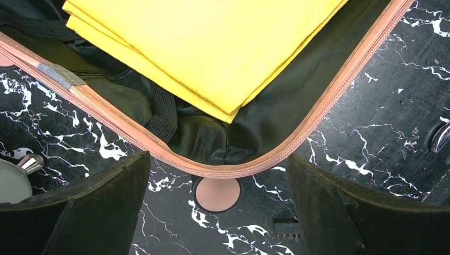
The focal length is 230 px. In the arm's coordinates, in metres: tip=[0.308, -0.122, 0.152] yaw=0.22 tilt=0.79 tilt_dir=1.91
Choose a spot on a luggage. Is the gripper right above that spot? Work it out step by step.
Luggage: pixel (214, 149)
Going straight down, the gripper lands at: (225, 144)
Error right in the image ≈ -0.010 m
Error up in the image ≈ -0.004 m
Image right, in the arm's axes = (cos(yaw), sin(yaw)) = (cos(0.22), sin(0.22)) = (0.976, 0.218)
Image up, in the arm's axes = (-sin(yaw), cos(yaw)) = (-0.218, 0.976)
Move = error right * image right + error up * image up = -0.010 * (0.976, 0.218) + (-0.004) * (-0.218, 0.976) = (-0.009, -0.006) m
New position = tip + move = (0.308, -0.122) + (-0.009, -0.006) = (0.299, -0.128) m
Length of the move = sqrt((-0.009)^2 + (-0.006)^2) = 0.011 m
Lined up (within 0.02 m)? 0.011 < 0.02, so yes
